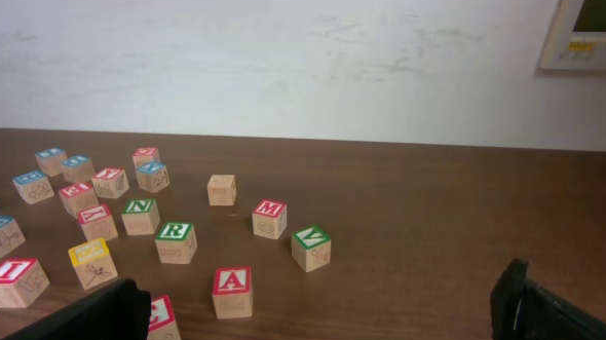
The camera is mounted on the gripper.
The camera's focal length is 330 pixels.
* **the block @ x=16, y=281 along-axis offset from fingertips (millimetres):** 145
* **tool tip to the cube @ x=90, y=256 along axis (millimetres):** 176
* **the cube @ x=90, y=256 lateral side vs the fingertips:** left
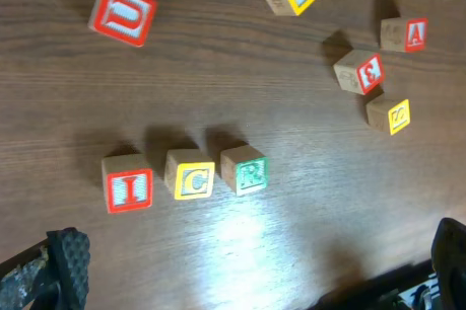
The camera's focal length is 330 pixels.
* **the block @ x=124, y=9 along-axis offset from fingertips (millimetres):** 135
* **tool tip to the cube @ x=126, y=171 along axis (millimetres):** 119
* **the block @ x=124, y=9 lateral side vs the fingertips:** left
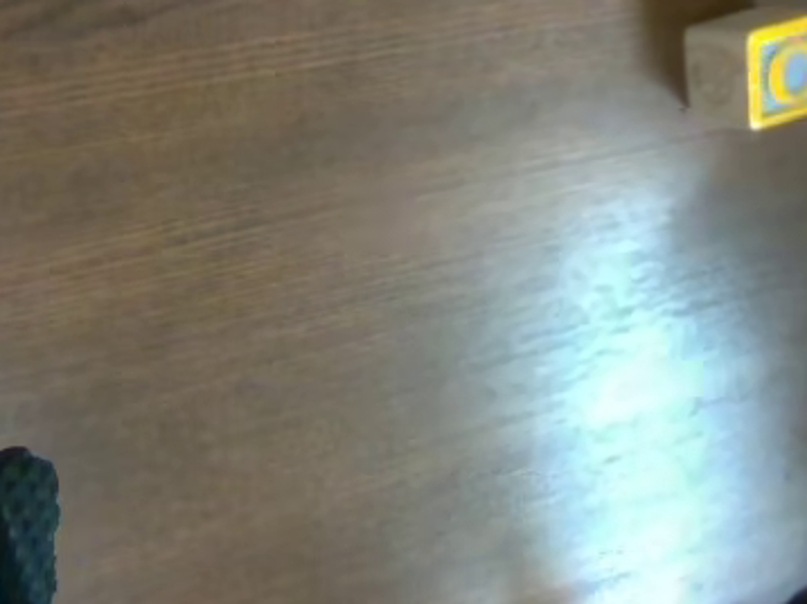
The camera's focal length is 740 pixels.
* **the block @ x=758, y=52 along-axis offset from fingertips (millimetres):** 145
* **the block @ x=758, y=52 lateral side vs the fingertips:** right
